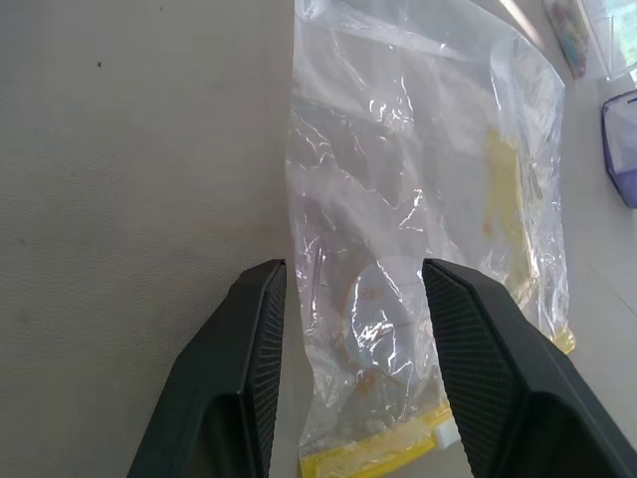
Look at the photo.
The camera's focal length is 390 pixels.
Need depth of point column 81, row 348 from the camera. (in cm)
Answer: 7.8 cm
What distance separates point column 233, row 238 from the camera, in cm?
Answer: 10.2 cm
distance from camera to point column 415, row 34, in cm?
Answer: 15.1 cm
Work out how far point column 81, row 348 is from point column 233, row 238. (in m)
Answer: 0.041 m
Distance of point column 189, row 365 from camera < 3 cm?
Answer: no
